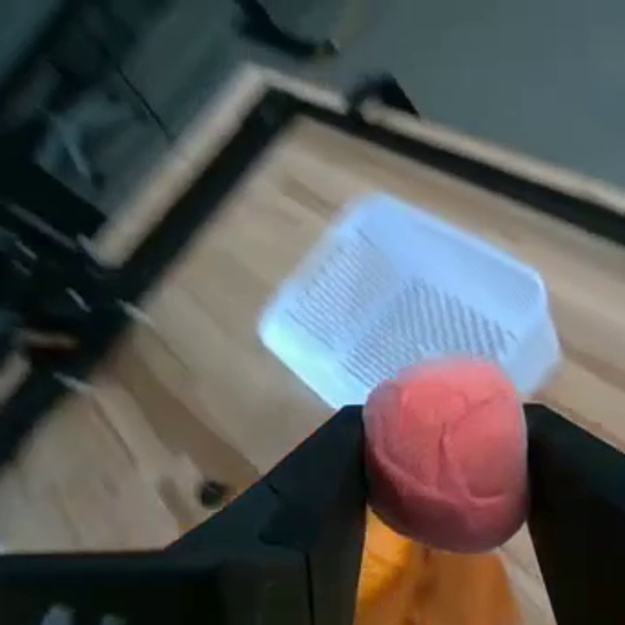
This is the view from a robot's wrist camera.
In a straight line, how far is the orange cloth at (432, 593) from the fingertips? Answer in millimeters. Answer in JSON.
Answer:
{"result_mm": 319}
